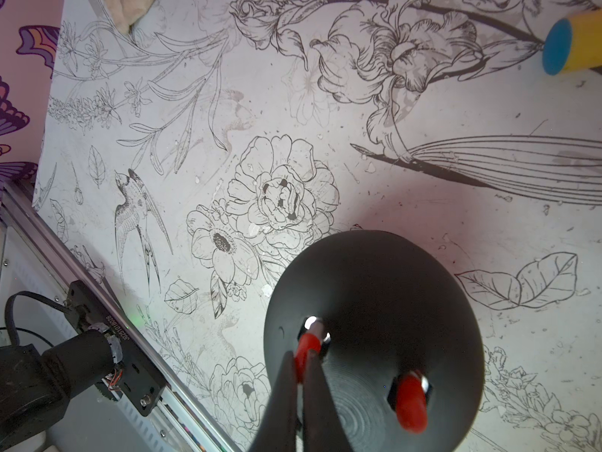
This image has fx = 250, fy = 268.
### I'm about to grab the tiny red rubber sleeve seen at column 411, row 413. How wide is it? Use a full sentence.
The width of the tiny red rubber sleeve seen at column 411, row 413 is 10 millimetres.

